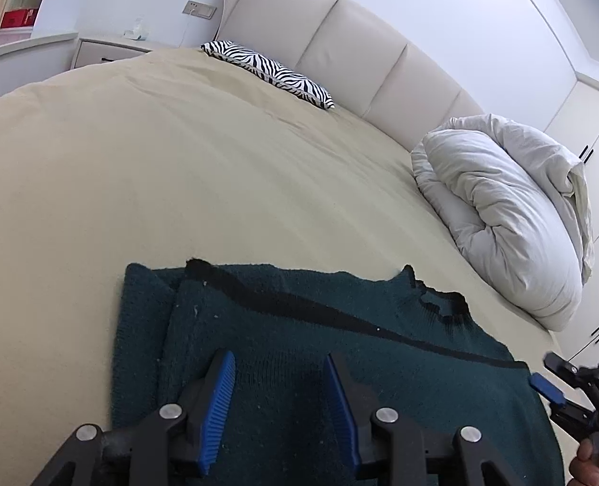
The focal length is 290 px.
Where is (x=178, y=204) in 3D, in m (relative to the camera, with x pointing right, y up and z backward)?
(-0.077, 0.026, -0.175)

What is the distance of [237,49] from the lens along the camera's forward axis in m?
0.994

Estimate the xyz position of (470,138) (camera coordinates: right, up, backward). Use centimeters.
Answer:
(44.7, 28.8, -63.5)

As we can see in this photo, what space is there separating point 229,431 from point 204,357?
0.030m

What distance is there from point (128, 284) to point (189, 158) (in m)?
0.154

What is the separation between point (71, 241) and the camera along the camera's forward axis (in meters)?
0.110

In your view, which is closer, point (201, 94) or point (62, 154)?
point (62, 154)

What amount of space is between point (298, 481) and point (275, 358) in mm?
53

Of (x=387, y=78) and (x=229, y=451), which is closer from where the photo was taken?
(x=229, y=451)

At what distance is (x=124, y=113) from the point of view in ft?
0.778

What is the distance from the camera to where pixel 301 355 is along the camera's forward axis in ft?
0.408

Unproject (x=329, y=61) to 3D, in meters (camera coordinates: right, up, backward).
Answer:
(0.169, 0.949, -1.306)

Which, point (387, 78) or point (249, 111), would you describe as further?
point (387, 78)

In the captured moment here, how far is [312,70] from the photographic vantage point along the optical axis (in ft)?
4.343

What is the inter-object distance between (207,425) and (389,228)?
0.346m

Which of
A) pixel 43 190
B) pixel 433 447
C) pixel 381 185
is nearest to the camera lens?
pixel 433 447

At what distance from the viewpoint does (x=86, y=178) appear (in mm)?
146

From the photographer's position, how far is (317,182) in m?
0.345

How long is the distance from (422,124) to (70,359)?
182.9 cm

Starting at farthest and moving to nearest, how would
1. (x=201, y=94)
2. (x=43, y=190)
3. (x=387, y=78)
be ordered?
1. (x=387, y=78)
2. (x=201, y=94)
3. (x=43, y=190)

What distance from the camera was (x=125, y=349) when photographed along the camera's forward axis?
88 millimetres

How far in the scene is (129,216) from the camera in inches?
5.69

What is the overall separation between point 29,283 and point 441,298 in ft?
1.090
